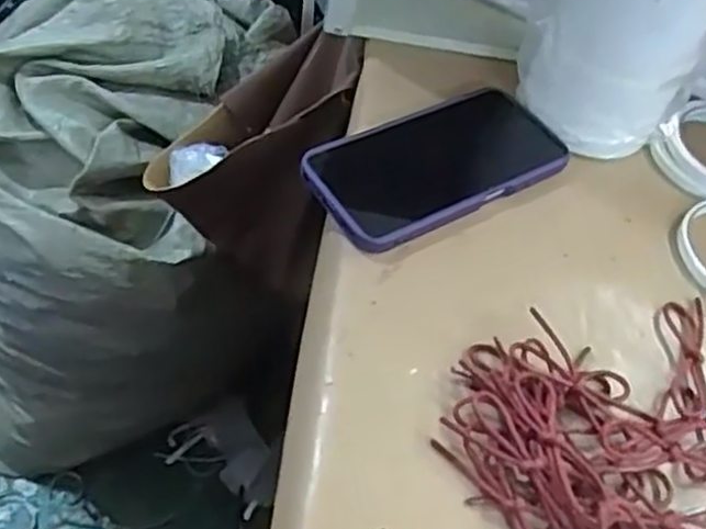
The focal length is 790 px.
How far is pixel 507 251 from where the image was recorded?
0.460 meters

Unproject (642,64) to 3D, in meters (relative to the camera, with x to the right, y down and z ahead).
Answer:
(0.165, -0.116, 0.457)

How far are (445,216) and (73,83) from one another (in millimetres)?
510

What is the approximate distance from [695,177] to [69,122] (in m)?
0.564

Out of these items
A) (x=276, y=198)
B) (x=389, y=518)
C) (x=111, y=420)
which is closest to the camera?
(x=389, y=518)

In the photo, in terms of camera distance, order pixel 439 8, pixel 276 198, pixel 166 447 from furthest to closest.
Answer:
pixel 166 447
pixel 276 198
pixel 439 8

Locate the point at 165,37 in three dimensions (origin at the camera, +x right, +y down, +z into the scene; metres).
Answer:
(-0.215, -0.259, 0.868)

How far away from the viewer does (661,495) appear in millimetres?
385

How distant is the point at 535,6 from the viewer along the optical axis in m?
0.506

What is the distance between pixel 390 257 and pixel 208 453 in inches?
28.01

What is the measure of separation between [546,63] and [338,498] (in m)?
0.293

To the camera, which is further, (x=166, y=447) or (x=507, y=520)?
(x=166, y=447)

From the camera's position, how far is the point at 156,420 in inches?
40.14

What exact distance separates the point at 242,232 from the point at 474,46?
29.4cm

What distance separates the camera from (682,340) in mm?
437

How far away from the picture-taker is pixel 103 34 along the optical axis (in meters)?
0.854

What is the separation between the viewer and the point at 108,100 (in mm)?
811

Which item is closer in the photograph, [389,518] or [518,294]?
[389,518]

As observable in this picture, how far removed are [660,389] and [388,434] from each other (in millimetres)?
141

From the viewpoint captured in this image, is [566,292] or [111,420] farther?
[111,420]

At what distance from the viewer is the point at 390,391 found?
0.397 meters

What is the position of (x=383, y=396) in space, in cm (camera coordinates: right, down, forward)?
(1.4, 6.3, 39.4)

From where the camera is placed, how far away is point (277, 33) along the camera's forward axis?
0.959 meters
